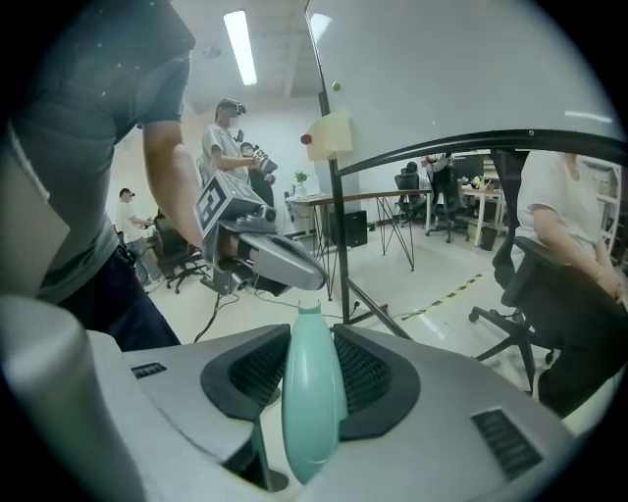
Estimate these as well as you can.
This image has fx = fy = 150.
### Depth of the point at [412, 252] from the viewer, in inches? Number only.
72.0

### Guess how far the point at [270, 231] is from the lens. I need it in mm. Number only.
218

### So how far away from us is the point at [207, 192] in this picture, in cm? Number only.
16.8

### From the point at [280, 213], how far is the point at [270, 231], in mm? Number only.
3328

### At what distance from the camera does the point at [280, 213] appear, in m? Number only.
3.363

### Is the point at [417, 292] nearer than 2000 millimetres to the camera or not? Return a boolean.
True

